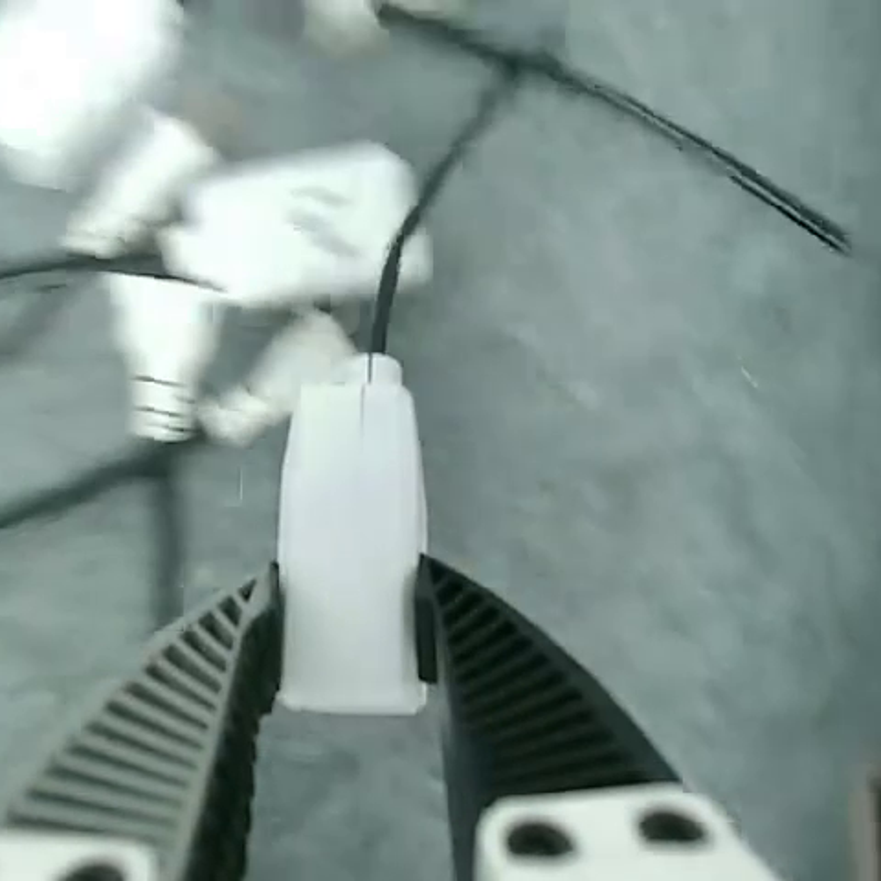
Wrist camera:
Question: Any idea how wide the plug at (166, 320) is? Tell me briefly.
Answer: I'd say 2.3cm.

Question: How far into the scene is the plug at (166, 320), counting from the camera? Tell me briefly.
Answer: 20.2cm from the camera.

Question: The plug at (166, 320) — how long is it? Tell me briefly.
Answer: I make the plug at (166, 320) about 3.8cm.

